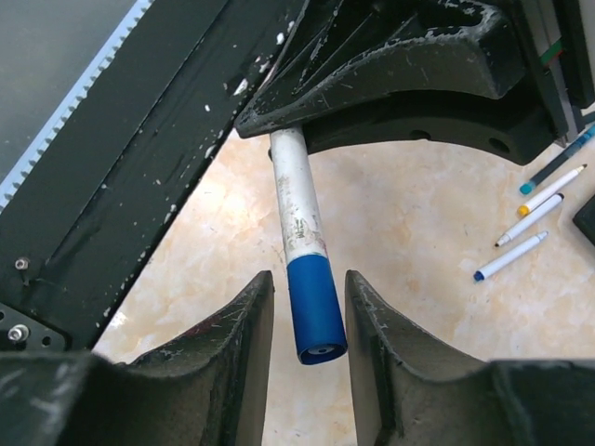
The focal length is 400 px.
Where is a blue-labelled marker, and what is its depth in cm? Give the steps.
Location: (321, 343)
Opposite edges: (284, 249), (324, 242)
Apparent size = √((324 - 284)² + (249 - 242)²) = 41 px
True size ≈ 1.3 cm
Distance = focal length × true size / apparent size = 400 × 1.3 / 41 = 12.7 cm
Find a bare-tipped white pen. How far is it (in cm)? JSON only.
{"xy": [493, 267], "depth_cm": 36.3}
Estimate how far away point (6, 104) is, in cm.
33.2
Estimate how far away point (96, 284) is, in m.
0.325
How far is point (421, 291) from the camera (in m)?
0.359
